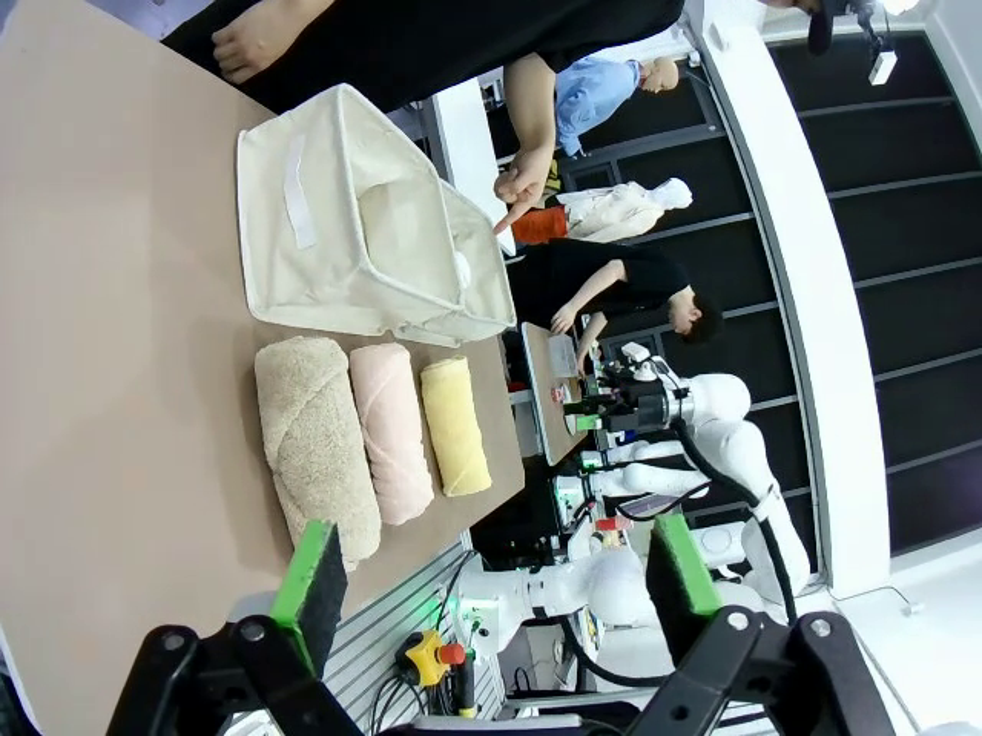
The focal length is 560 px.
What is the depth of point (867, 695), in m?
0.07
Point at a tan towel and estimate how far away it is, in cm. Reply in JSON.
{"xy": [315, 445], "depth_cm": 46.5}
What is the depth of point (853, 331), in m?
3.49
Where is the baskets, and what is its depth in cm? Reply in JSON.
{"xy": [353, 230], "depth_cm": 47.4}
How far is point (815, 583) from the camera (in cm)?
363.3
